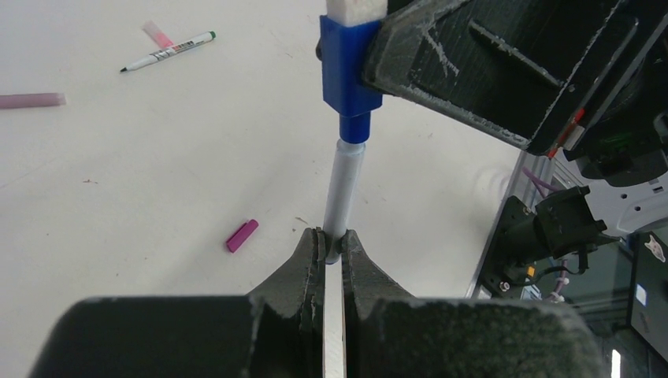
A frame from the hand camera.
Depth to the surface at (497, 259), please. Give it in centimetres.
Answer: I'd estimate 51.6 cm.
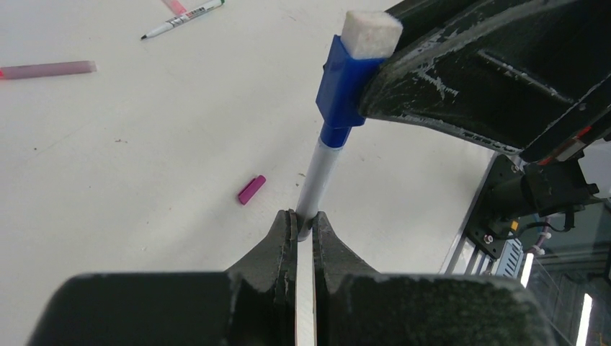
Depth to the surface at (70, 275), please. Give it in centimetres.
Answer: I'd estimate 28.4 cm.
